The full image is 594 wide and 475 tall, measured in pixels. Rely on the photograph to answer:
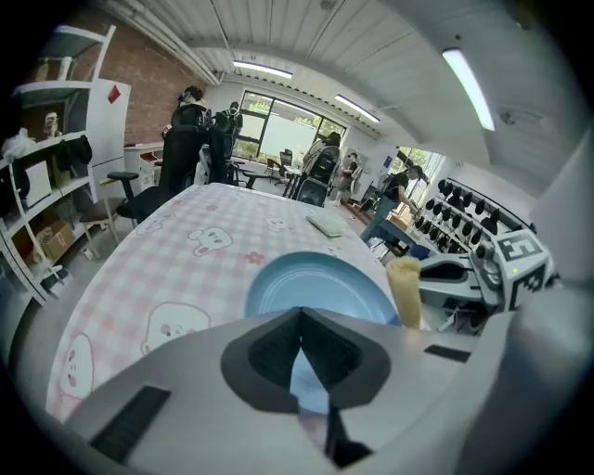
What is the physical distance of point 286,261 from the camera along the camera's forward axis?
0.764 feet

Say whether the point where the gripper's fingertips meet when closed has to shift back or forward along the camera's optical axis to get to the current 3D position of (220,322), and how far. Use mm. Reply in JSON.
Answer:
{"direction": "forward", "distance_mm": 35}

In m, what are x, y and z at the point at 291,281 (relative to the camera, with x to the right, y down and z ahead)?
(-0.007, 0.072, 0.225)

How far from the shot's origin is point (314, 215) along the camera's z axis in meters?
0.505

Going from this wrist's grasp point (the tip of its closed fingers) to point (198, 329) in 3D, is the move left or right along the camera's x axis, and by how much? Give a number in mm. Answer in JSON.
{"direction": "left", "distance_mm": 123}

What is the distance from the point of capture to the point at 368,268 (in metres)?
0.355

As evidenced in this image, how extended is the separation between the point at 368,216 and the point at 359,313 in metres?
4.179

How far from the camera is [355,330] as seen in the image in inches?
2.55

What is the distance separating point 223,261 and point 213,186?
1.313 feet

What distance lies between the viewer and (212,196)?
1.341 ft

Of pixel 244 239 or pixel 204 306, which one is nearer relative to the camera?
pixel 204 306

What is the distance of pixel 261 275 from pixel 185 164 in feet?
3.412

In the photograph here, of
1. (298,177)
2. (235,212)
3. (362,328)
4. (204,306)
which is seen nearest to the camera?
(362,328)

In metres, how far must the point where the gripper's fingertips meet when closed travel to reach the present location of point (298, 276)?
0.129

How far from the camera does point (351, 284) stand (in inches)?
10.32

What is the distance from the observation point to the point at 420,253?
4.766ft

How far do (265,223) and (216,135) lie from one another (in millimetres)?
1065

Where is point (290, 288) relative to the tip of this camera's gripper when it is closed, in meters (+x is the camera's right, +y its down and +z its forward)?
(-0.017, 0.026, 0.106)

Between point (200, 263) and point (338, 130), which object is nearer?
point (200, 263)

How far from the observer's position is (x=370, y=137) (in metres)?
3.638

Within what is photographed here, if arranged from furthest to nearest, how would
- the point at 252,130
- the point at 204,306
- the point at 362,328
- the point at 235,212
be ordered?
the point at 252,130 → the point at 235,212 → the point at 204,306 → the point at 362,328

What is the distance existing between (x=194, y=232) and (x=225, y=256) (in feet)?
0.325

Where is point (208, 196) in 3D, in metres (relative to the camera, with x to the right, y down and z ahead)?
(-0.287, -0.138, 0.403)

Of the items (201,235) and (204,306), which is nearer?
(204,306)

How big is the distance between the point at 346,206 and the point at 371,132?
264.1 cm

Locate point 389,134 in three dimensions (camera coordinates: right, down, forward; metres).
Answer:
(2.775, -3.098, 3.147)

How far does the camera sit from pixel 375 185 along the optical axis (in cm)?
438.1
